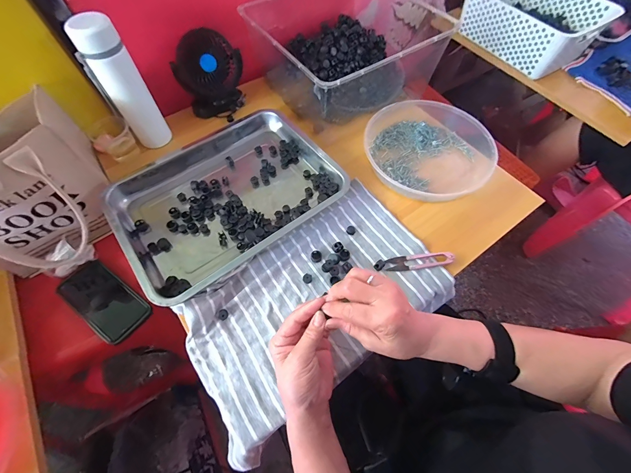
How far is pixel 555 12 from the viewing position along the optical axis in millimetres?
756

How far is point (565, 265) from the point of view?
40.36 inches

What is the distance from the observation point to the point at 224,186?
527 mm

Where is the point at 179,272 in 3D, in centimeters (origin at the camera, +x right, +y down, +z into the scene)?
(-20.6, 5.4, 44.6)

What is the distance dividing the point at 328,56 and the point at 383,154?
0.817 ft

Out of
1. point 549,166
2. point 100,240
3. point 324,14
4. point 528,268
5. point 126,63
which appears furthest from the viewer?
point 549,166

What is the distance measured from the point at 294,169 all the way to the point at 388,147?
0.598 ft

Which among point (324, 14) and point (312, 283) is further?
point (324, 14)

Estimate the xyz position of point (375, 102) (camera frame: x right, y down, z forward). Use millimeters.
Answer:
(124, -276, 606)

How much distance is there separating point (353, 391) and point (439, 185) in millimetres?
395

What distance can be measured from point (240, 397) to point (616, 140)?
0.922 m

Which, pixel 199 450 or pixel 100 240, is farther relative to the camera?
pixel 199 450

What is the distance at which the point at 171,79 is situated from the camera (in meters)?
0.562

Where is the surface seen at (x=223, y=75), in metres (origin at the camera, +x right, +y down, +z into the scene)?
(-0.180, -0.316, 0.576)

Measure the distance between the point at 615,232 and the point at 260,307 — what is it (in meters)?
1.366

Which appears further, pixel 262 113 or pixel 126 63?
pixel 262 113

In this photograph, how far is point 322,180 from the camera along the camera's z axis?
513 mm

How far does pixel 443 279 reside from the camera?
17.11 inches

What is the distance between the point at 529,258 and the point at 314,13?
994 millimetres

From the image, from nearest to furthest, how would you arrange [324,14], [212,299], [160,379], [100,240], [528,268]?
1. [212,299]
2. [100,240]
3. [324,14]
4. [160,379]
5. [528,268]

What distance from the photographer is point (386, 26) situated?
0.781 m

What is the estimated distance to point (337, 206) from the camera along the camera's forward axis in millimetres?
498

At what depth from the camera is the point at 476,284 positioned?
0.987 meters
